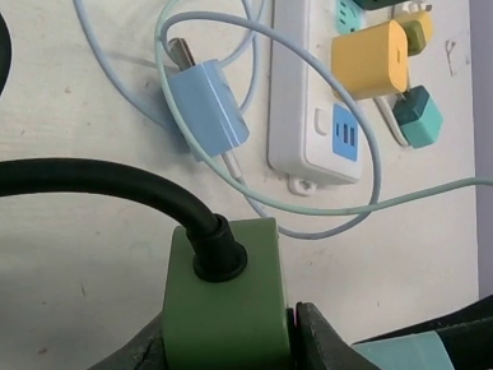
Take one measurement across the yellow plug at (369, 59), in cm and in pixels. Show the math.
True span ≈ 4.2 cm
Edges: (364, 30), (377, 96)
Span in the image = √((377 − 364)² + (96 − 30)²) = 67 px
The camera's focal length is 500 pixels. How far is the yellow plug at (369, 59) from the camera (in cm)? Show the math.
Depth = focal length × true span / span in the image = 500 × 4.2 / 67 = 31.3 cm
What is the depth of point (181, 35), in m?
0.26
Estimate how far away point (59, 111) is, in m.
0.21
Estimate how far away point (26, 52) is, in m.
0.20
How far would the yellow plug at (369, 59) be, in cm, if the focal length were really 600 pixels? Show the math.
Depth = focal length × true span / span in the image = 600 × 4.2 / 67 = 37.6 cm
